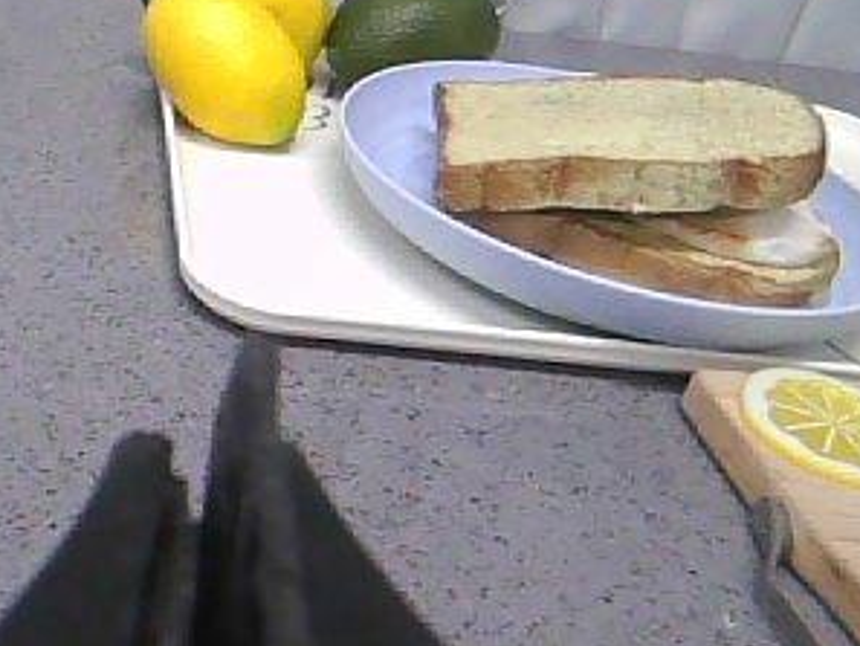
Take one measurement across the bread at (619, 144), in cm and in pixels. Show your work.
Real size: about 13.7 cm
Edges: (438, 144), (823, 144)
Apparent size = 823 - 438 = 385 px
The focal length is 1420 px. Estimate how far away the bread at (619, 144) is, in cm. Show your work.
Depth = focal length * real size / apparent size = 1420 * 13.7 / 385 = 50.5 cm
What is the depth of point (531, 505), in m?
0.418
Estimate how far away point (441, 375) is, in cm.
47.3
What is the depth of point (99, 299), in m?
0.478
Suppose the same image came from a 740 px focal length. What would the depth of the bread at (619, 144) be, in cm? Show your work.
Depth = focal length * real size / apparent size = 740 * 13.7 / 385 = 26.3 cm
